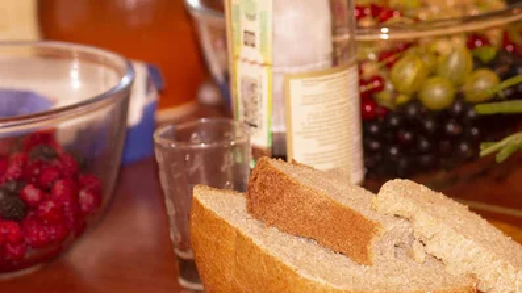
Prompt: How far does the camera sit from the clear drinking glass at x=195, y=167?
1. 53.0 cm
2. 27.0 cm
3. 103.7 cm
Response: 3

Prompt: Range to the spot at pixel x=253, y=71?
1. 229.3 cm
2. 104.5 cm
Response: 2

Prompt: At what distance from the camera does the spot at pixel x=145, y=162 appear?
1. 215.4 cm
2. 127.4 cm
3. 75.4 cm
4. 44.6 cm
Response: 2

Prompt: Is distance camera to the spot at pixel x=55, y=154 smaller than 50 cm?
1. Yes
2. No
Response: 2

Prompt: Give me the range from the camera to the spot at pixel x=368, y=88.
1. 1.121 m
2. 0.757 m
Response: 1

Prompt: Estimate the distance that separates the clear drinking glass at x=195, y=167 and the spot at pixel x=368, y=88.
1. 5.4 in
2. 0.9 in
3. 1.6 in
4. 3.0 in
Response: 1

